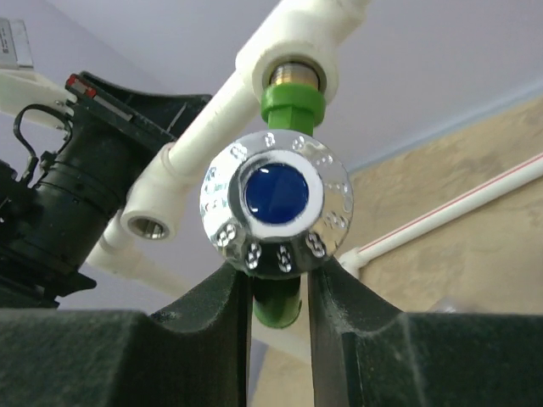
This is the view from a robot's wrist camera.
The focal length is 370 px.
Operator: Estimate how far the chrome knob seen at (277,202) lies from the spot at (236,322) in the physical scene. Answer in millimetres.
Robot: Approximately 31 millimetres
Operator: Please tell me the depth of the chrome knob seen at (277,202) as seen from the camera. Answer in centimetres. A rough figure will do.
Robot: Approximately 9 centimetres
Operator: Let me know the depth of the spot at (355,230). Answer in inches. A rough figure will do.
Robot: Approximately 27 inches
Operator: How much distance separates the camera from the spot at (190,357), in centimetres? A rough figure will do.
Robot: Approximately 5 centimetres
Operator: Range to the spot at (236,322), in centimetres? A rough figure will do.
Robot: Approximately 9 centimetres
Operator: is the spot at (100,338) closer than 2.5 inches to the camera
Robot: Yep
